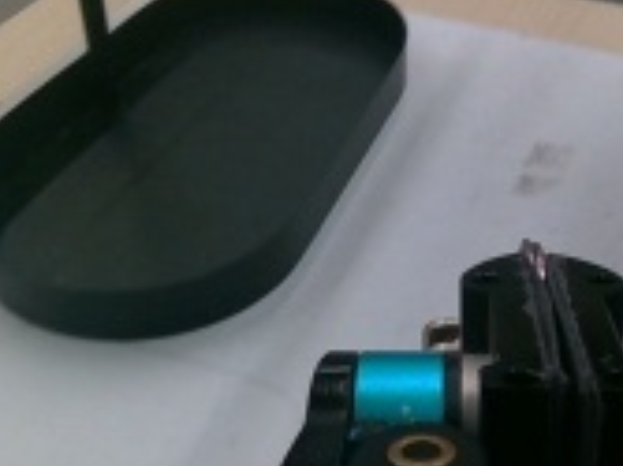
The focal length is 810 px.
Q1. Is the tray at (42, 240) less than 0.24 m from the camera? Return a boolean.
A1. False

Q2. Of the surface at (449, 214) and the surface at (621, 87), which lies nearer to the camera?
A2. Looks like the surface at (449, 214).

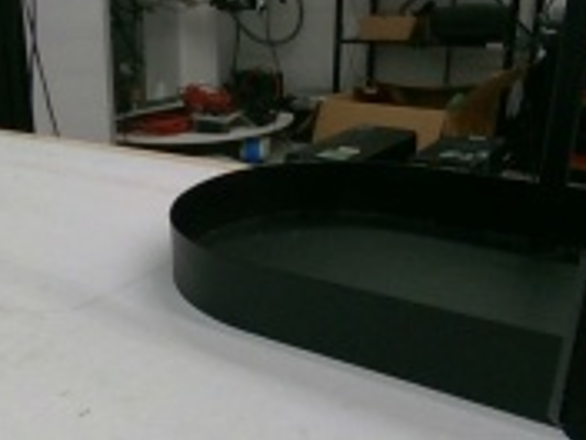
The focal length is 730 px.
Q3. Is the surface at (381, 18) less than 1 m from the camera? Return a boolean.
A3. False

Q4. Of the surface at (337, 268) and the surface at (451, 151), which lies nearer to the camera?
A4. Looks like the surface at (337, 268).

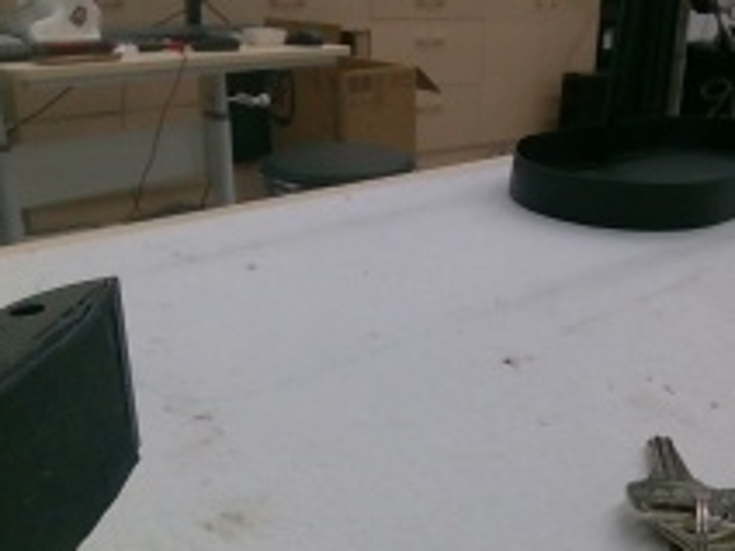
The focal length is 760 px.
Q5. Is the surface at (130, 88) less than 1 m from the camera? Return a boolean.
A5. False

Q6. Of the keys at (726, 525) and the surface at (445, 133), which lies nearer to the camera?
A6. Looks like the keys at (726, 525).

